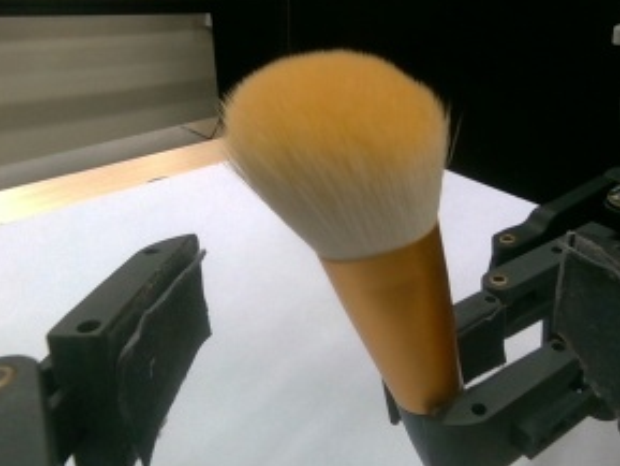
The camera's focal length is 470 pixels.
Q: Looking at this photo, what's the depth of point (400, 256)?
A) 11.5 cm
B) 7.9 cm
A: B)
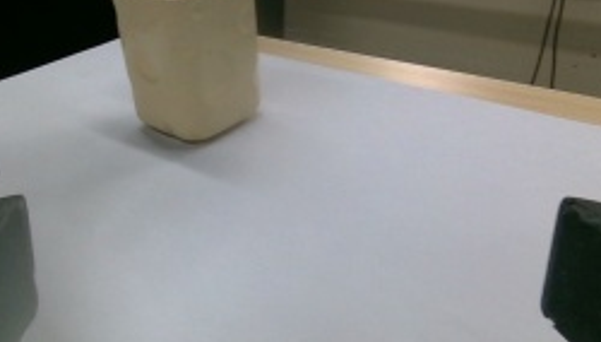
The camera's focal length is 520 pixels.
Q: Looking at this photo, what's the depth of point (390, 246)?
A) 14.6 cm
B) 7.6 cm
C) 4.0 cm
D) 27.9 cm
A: D)
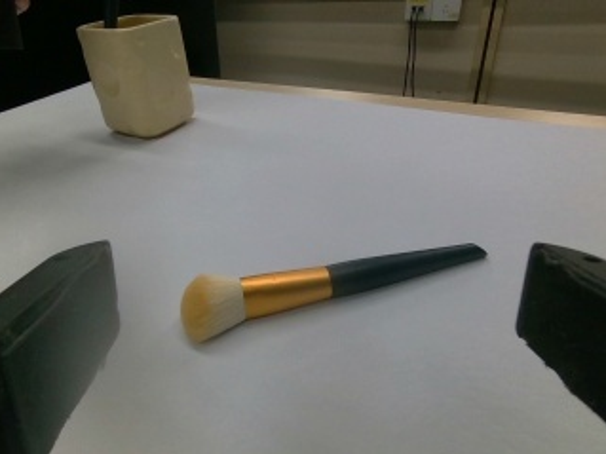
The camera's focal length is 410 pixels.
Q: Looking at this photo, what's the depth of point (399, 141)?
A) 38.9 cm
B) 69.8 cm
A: A)
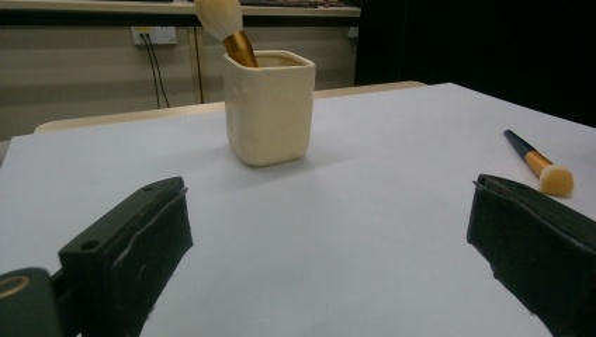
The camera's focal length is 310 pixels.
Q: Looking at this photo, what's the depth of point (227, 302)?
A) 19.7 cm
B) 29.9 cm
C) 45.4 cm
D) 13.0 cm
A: A)
